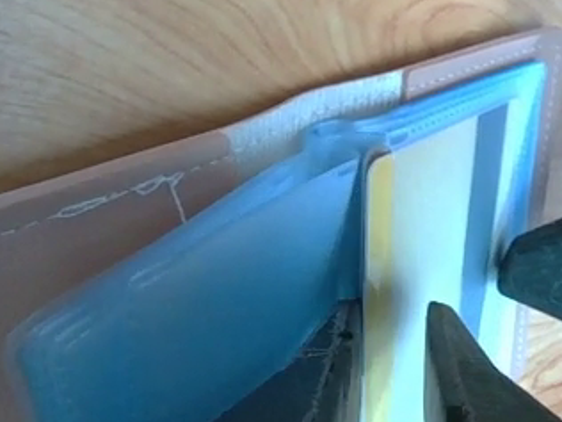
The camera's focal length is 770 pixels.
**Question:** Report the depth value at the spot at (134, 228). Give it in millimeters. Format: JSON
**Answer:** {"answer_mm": 116}

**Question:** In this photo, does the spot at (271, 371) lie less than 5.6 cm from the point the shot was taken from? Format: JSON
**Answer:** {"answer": false}

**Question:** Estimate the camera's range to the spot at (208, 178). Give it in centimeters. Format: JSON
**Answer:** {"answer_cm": 12.3}

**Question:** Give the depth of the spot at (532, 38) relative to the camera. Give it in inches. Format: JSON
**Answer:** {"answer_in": 7.1}

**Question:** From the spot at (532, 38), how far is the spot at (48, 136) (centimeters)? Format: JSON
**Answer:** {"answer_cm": 12.0}

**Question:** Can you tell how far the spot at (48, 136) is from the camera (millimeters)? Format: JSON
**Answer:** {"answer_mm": 107}

